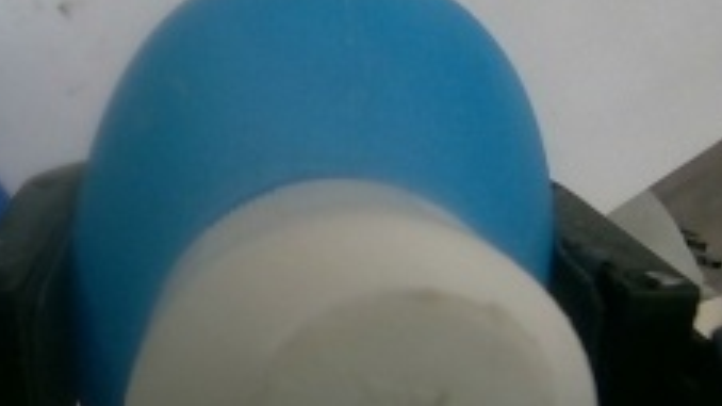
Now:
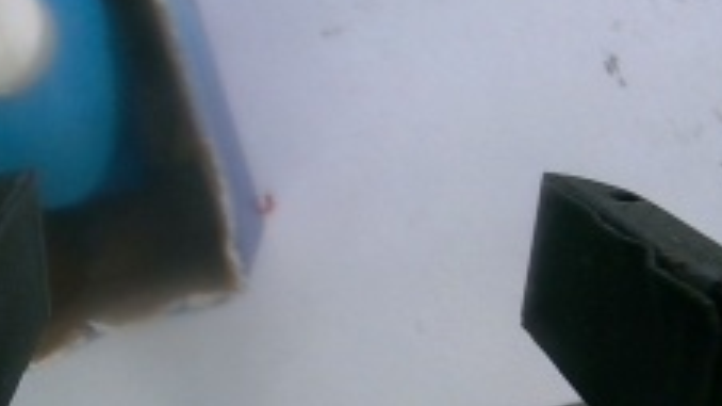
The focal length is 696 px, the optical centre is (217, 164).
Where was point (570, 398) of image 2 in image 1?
hidden
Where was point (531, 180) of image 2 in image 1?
hidden
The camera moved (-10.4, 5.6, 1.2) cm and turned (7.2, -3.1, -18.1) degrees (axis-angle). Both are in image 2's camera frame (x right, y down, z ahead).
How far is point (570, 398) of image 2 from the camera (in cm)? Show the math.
Same point in image 1: hidden, so can't triangulate
Depth ≈ 35.7 cm
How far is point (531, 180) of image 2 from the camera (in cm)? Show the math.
Same point in image 1: hidden, so can't triangulate
Depth ≈ 35.3 cm
